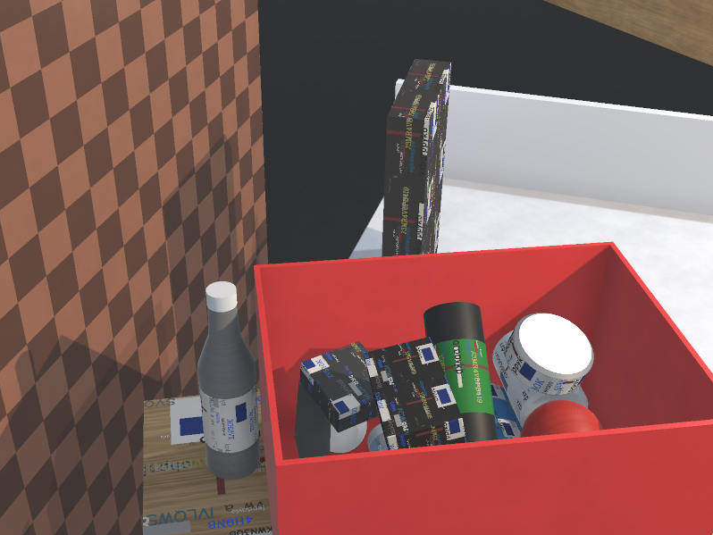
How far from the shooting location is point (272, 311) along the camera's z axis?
1.006 m

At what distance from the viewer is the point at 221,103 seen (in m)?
1.517

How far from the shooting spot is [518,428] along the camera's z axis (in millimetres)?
966

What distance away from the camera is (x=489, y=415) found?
0.902m

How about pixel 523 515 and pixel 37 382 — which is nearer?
pixel 523 515

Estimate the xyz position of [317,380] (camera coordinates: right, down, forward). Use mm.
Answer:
(-39, 114, 938)

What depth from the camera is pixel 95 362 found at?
1245mm

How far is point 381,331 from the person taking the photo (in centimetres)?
104.4

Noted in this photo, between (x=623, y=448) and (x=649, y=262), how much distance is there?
2.294 feet

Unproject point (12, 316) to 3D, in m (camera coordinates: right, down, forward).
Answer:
(-0.387, 0.055, 1.042)

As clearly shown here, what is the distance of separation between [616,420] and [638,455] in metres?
0.264

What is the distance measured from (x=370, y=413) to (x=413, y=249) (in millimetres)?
323

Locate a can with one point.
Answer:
[549, 354]

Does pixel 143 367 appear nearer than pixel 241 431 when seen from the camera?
No

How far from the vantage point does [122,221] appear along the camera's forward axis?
4.122 ft

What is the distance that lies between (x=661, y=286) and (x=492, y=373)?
0.400m

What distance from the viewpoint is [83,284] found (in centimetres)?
118.2

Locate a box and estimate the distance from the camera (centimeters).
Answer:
(415, 160), 113.4 centimeters

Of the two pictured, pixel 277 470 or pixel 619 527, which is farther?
pixel 619 527
